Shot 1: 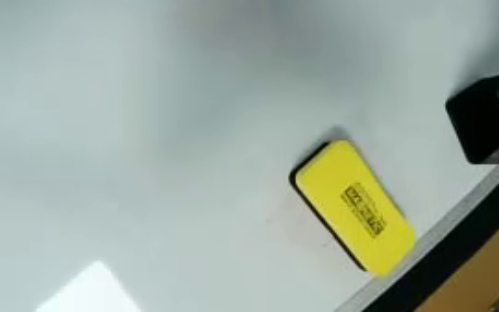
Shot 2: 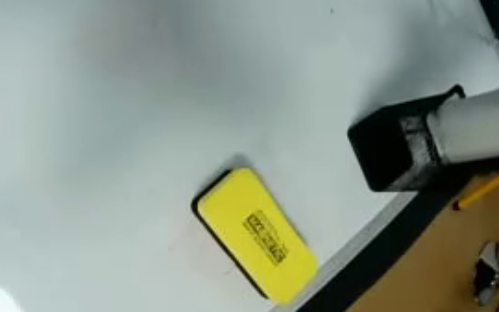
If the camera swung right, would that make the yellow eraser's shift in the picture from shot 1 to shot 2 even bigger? Yes.
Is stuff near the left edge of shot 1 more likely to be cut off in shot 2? Yes.
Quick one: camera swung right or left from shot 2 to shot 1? Left.
